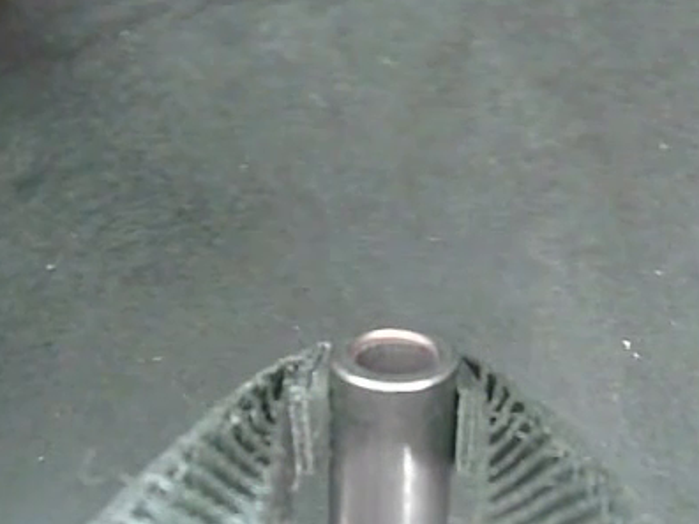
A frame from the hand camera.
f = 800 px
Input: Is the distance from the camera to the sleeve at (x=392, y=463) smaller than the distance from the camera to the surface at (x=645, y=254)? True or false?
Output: True.
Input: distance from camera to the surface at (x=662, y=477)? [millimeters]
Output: 207 mm.
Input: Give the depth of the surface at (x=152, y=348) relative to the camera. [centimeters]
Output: 21.5 cm.
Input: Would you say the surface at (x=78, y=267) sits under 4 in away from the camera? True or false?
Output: False.
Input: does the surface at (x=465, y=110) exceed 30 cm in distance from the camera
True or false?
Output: False.
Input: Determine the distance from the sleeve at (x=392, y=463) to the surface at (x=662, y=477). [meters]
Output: 0.119 m.
